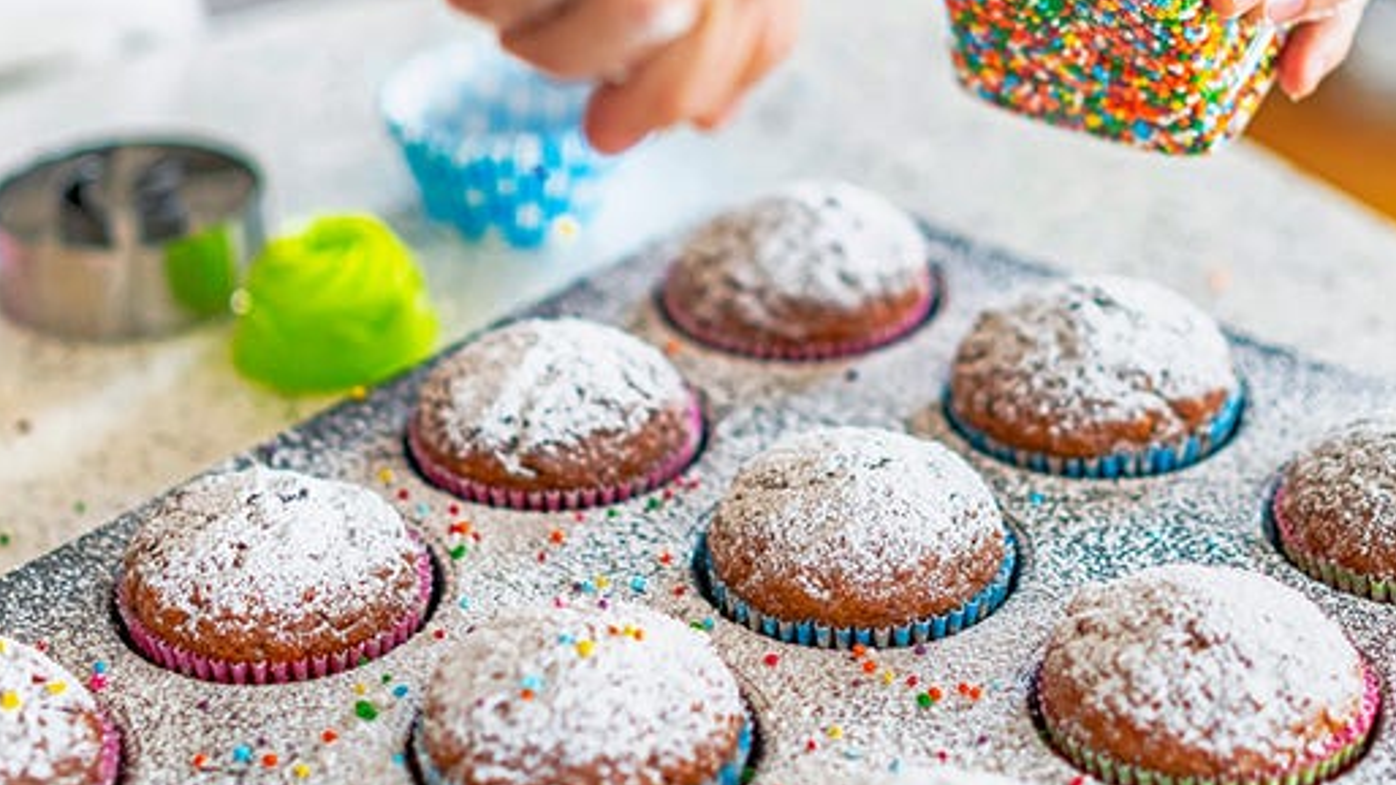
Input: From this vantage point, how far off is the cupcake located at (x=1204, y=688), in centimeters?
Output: About 78.6 cm
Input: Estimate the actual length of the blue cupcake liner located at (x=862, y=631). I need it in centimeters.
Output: About 6.4 cm
